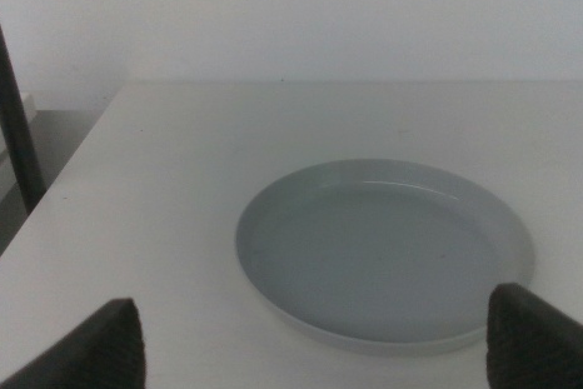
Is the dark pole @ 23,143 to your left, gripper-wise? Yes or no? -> yes
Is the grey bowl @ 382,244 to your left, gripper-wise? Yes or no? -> no
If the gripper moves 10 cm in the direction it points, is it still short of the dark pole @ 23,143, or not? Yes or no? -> yes
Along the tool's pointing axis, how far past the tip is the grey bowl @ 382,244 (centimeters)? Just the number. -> 24.5
